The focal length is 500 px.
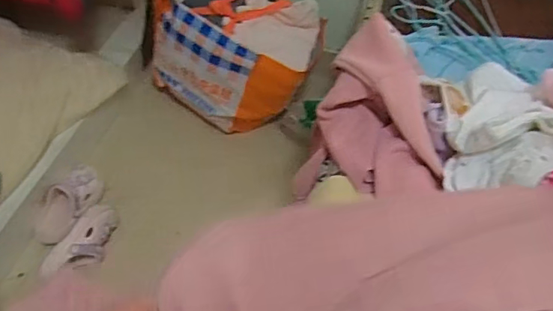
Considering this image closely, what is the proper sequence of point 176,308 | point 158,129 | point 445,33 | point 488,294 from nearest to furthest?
point 176,308 < point 488,294 < point 445,33 < point 158,129

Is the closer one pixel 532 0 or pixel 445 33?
pixel 445 33

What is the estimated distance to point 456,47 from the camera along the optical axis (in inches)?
40.41

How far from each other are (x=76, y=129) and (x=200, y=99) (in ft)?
1.111

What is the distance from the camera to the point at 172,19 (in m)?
1.261

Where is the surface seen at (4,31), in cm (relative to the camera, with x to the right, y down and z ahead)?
(-65.7, -30.0, 116.4)

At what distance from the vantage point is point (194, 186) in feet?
4.721

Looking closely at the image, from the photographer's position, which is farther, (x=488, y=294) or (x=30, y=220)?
(x=30, y=220)

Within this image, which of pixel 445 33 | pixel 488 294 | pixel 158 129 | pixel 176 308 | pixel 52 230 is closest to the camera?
pixel 176 308

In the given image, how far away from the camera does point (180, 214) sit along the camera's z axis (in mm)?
1421

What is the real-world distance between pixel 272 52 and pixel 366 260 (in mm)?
849

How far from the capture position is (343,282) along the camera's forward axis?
45.6 centimetres

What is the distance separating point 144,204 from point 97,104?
30.1 cm

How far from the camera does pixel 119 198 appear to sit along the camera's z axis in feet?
4.330

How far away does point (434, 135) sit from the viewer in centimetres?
78.5

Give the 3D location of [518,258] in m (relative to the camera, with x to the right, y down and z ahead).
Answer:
(0.236, 0.101, 0.499)

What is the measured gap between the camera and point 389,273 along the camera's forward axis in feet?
1.562

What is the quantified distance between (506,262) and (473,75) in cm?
49.0

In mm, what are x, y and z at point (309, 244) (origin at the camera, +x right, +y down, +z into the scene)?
(31, 85, 477)

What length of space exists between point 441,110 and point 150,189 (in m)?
0.865

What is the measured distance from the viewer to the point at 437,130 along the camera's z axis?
0.781m

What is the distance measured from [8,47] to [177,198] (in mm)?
587

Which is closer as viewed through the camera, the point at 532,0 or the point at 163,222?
the point at 532,0
